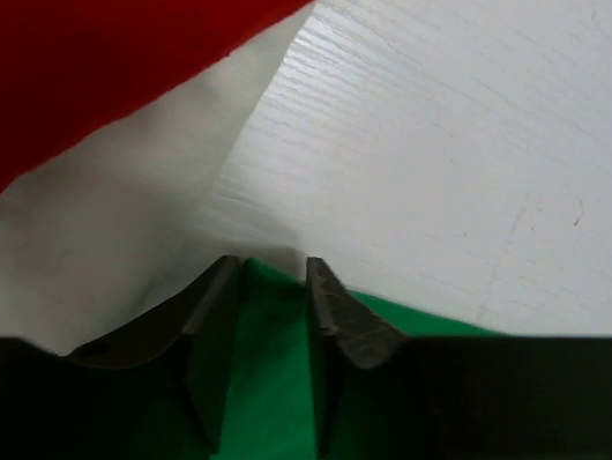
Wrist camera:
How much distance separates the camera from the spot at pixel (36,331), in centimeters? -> Approximately 13.1 cm.
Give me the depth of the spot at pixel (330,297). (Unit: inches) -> Approximately 4.1 in.
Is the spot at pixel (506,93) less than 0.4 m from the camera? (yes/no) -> yes
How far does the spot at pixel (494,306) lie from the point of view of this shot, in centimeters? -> Roughly 19.9 cm.
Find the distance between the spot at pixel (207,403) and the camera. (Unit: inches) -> I'd estimate 3.3 in.
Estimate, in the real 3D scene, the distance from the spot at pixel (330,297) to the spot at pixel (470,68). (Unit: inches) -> Straight line: 4.1 in.
